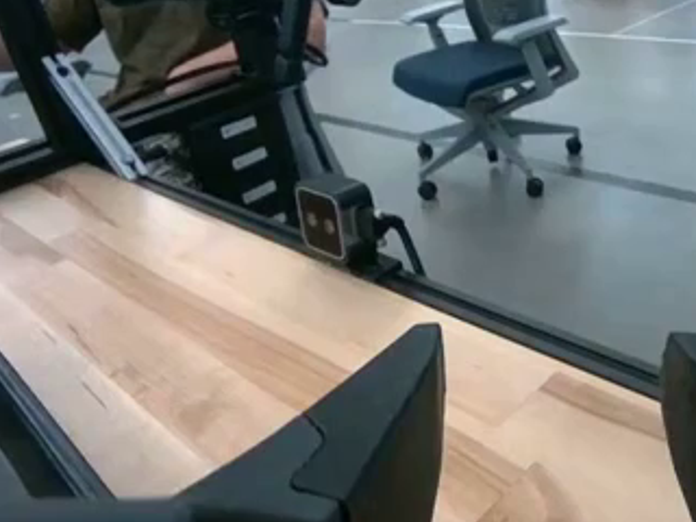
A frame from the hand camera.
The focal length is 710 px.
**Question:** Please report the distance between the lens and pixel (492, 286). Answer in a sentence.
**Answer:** That's 1.95 m.

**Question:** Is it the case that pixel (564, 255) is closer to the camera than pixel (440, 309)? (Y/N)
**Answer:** N.

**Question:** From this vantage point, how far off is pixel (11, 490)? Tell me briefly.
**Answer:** Looks like 0.36 m.

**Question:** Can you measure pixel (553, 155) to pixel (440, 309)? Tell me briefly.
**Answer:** Roughly 2.33 m.

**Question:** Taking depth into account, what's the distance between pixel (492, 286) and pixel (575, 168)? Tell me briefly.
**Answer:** Looks like 0.78 m.

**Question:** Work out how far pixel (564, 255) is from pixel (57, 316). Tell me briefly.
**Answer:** approx 1.69 m

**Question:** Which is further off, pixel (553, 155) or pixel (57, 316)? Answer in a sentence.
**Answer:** Pixel (553, 155) is deeper.

